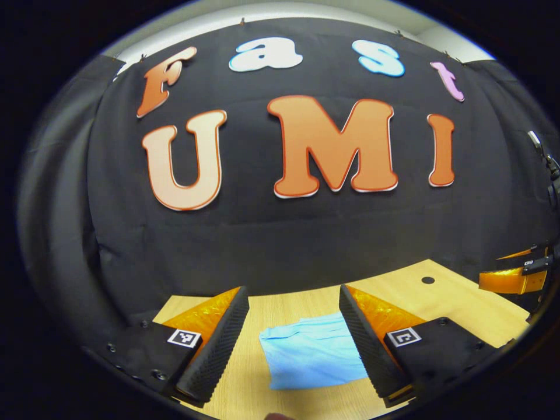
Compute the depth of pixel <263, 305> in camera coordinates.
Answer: 54.2 cm from the camera.
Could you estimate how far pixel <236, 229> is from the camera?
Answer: I'd say 52.3 cm.
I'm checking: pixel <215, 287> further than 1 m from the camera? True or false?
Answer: false
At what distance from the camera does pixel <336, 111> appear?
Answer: Around 44.5 cm.
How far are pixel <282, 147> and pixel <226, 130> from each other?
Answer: That's roughly 17.4 cm.
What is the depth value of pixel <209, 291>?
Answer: Estimated at 58.6 cm.
